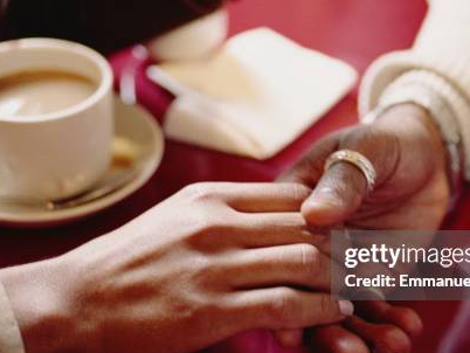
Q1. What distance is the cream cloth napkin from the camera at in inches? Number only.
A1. 34.7

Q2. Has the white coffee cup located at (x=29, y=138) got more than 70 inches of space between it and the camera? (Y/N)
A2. N.

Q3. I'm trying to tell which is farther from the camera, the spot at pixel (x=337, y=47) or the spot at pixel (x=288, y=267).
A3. spot at pixel (x=337, y=47)

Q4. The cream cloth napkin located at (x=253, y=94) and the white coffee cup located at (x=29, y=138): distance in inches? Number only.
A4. 7.7

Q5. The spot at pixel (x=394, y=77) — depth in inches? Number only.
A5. 34.2

